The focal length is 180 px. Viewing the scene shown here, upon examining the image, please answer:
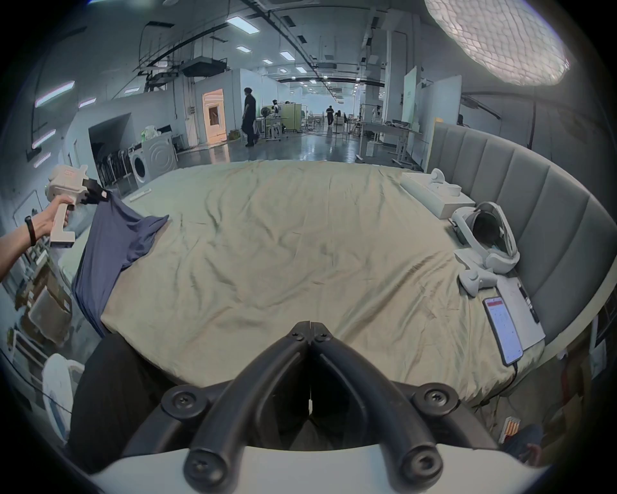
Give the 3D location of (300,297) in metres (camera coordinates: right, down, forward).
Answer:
(-0.013, 0.086, 0.306)

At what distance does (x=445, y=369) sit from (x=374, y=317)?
0.509 ft

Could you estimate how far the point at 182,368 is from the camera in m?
0.192

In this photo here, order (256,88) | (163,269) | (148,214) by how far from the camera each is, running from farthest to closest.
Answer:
1. (256,88)
2. (148,214)
3. (163,269)

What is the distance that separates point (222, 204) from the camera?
22.73 inches

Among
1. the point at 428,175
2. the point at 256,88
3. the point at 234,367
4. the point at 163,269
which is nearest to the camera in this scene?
the point at 234,367

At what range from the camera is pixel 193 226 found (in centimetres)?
47.8

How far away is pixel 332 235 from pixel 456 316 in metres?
0.332

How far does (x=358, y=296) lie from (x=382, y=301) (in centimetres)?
4.6

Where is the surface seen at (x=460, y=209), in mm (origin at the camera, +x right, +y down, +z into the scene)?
(487, -121, 449)

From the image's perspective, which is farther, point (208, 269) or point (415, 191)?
point (415, 191)

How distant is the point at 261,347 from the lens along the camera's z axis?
236mm

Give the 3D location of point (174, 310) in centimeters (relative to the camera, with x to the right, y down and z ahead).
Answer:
(-24.9, 11.8, 26.7)

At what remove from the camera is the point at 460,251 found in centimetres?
38.7

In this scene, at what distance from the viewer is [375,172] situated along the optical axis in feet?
2.883

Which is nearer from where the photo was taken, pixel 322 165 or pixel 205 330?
pixel 205 330

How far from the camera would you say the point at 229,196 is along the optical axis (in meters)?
0.628

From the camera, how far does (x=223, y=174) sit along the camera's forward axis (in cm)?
86.9

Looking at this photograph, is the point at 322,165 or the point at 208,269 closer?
the point at 208,269

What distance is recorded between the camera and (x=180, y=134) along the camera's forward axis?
493.9cm

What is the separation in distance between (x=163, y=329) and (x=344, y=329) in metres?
0.313

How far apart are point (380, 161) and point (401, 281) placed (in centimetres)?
342.6

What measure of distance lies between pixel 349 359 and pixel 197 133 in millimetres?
8319
